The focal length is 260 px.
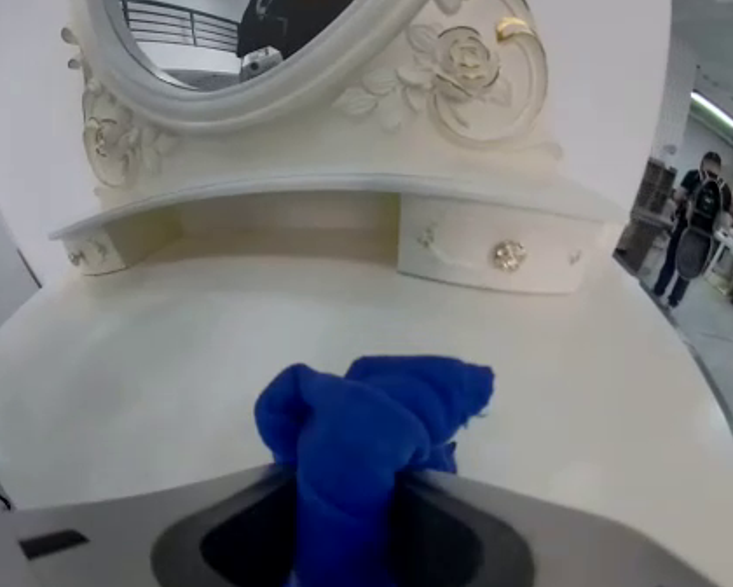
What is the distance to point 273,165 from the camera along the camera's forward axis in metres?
0.31

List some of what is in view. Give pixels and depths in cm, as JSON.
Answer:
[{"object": "blue cloth", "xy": [358, 460], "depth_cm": 7.7}, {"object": "tabletop", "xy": [135, 393], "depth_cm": 13.9}]

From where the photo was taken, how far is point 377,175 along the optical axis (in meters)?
0.18

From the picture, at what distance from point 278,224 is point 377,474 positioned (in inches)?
13.32

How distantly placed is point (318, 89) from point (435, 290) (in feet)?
0.78

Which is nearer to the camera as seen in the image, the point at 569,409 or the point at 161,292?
the point at 569,409

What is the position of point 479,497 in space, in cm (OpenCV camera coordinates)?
(3.6, 6.1, 6.3)

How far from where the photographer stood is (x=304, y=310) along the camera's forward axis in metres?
0.21

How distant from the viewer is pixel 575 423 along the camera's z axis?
12.2 cm

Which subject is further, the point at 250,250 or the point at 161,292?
the point at 250,250

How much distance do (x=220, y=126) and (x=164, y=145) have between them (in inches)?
4.48

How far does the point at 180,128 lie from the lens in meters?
0.28

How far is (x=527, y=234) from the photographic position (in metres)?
0.19

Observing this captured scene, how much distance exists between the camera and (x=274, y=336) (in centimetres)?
18.5

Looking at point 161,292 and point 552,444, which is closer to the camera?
point 552,444

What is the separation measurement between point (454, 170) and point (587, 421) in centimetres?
26.2

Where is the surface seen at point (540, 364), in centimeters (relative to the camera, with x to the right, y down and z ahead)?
(12.0, 4.5, 15.9)

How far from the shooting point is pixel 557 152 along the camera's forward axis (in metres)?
0.24
